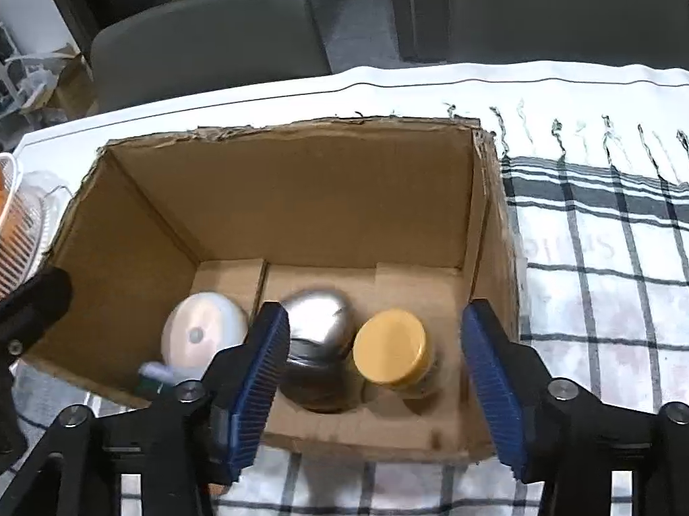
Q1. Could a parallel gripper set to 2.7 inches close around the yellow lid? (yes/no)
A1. yes

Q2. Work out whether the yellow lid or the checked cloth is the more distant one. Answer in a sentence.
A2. The checked cloth lies farther out.

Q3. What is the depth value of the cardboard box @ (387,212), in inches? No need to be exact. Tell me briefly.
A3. Approximately 10 inches.

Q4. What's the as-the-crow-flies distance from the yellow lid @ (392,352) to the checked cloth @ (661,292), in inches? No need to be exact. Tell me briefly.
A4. ~9 inches

